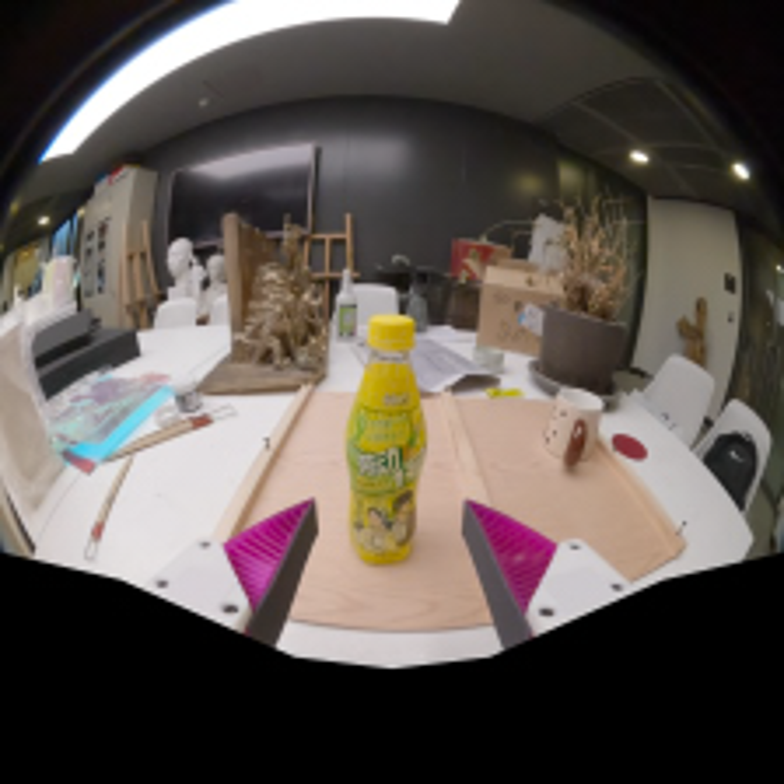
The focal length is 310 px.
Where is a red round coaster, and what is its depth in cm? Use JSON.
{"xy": [631, 446], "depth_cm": 45.6}
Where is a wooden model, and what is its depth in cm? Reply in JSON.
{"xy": [278, 323], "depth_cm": 61.3}
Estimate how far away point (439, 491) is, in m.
0.369
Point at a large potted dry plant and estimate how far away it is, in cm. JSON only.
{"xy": [582, 341], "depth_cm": 57.3}
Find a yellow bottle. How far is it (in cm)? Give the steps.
Position in the image: (386, 435)
Edges: (348, 439), (425, 439)
Apparent span = 425 - 348 = 77 px
Actual span ≈ 5.4 cm
Distance from the camera = focal length × actual span / apparent span = 310 × 5.4 / 77 = 21.7 cm
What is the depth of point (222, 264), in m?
2.136
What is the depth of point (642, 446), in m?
0.452
